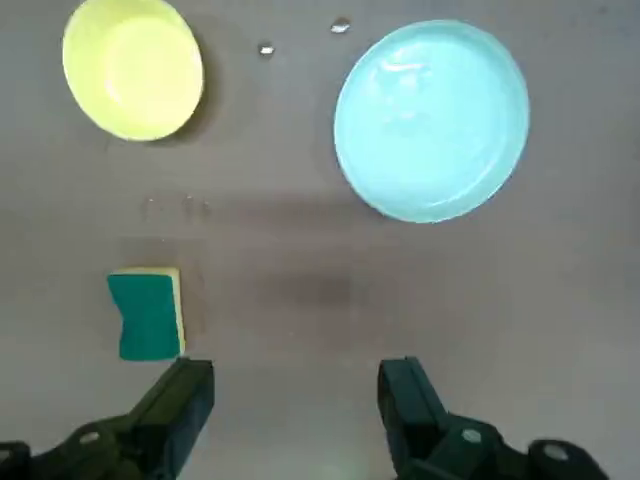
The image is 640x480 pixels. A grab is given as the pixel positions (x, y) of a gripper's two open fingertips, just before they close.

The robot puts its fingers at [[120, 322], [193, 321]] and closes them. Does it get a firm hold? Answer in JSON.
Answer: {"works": true}

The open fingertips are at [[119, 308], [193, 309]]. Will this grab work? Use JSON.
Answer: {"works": true}

